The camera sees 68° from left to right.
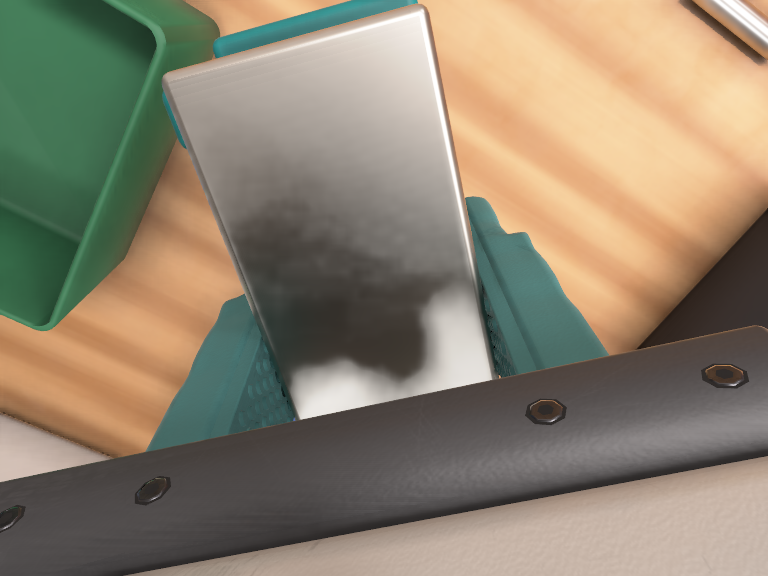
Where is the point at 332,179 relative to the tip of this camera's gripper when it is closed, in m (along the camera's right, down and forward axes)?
(-0.009, -0.010, -0.076)

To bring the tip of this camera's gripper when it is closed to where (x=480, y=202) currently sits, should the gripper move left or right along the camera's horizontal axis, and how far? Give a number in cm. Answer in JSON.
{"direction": "right", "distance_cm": 3.0}

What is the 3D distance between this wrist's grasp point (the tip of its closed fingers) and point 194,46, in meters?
0.181

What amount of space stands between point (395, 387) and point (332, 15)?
0.102 m

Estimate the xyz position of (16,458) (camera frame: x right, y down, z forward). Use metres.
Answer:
(-0.279, 0.129, 0.429)

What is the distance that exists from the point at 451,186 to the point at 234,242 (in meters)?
0.045

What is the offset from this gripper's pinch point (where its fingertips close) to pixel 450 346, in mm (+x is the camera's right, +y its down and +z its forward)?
(16, 24, -59)

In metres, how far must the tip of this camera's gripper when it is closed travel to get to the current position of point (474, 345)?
0.067

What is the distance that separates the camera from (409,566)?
53mm

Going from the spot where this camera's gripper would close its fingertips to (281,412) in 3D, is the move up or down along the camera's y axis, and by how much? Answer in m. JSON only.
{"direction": "down", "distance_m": 0.039}

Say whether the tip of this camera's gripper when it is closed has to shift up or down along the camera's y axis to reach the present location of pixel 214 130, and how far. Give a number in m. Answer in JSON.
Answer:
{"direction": "up", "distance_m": 0.018}

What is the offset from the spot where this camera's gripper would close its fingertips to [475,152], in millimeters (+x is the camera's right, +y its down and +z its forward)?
(61, -77, 184)

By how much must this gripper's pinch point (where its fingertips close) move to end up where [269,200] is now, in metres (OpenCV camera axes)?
(-0.022, -0.006, -0.074)

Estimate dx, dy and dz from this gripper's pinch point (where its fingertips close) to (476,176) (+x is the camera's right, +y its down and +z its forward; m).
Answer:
(0.062, -0.063, 0.191)

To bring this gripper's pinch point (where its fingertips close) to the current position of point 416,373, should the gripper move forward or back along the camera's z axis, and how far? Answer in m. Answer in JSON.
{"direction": "back", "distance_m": 0.056}

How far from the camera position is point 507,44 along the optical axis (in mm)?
341

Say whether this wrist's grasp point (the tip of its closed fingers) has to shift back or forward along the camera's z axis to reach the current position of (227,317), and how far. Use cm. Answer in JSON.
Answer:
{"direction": "back", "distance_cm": 4.5}

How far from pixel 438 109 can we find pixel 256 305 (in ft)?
0.181

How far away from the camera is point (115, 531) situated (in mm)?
67

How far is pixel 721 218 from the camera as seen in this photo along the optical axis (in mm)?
390
